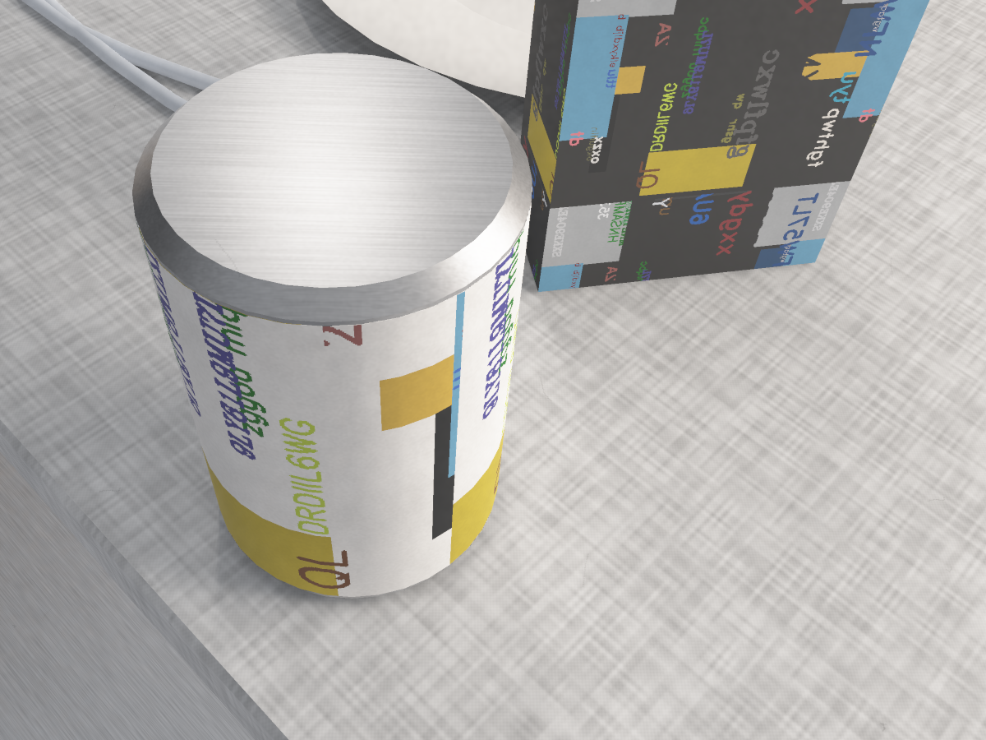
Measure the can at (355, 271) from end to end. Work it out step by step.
Real size ≈ 12.4 cm
Endpoints: (292, 56), (442, 570)
Size in the image = sqrt((442 - 292)^2 + (570 - 56)^2) = 535 px
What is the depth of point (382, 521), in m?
0.220
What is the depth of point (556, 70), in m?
0.266
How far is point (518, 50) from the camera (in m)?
0.383
